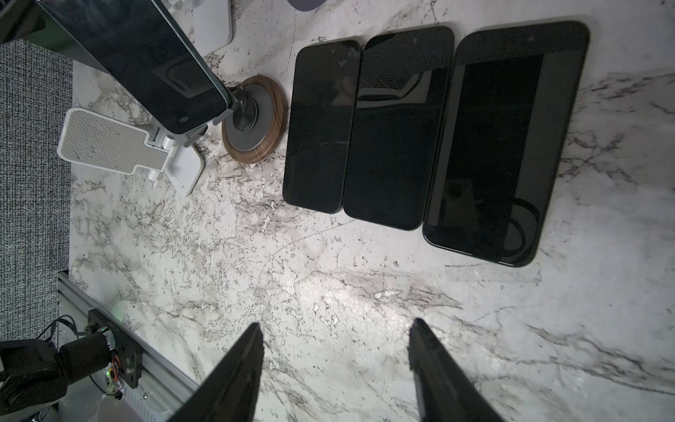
If x increases rightward in the image, is the image x of the black phone at (409, 57) minus the image x of the dark phone at (125, 32) negative or positive?
A) positive B) negative

A

If image x increased to the left instead, would the x of the black phone at (409, 57) minus the x of the marble be negative or positive?
A) positive B) negative

A

From the camera's view, which side of the dark phone at (125, 32) should you push, left or right, to slide it away from the marble?
A) left B) right

B

